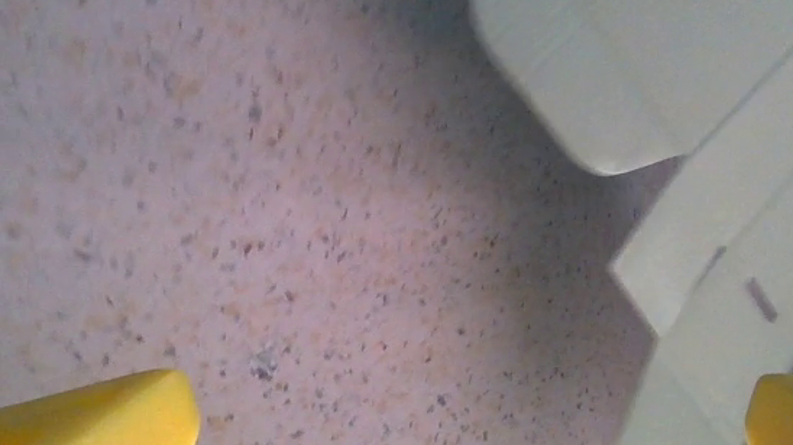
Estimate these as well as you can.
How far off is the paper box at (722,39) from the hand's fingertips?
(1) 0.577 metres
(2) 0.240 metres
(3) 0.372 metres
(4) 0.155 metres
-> (4)
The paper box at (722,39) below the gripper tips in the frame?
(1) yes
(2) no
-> (2)
